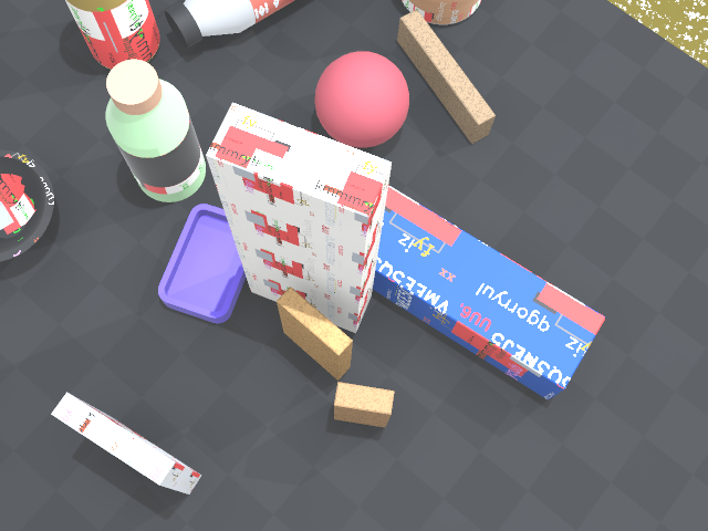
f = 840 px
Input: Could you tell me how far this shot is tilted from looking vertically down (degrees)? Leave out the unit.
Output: 18
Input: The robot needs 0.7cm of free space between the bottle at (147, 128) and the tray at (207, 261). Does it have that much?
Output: yes
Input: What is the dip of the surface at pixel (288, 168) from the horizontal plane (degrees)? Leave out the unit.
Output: 0
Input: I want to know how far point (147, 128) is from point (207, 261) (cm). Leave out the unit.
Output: 11.2
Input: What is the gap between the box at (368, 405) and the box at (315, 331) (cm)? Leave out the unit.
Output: 1.1
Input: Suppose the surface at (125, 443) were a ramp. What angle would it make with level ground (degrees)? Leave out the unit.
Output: 0
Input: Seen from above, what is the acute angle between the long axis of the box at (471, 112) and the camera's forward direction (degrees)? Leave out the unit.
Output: 36
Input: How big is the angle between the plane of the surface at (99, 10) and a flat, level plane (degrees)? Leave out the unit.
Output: 90
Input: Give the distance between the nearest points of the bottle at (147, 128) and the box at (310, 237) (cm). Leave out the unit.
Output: 7.2
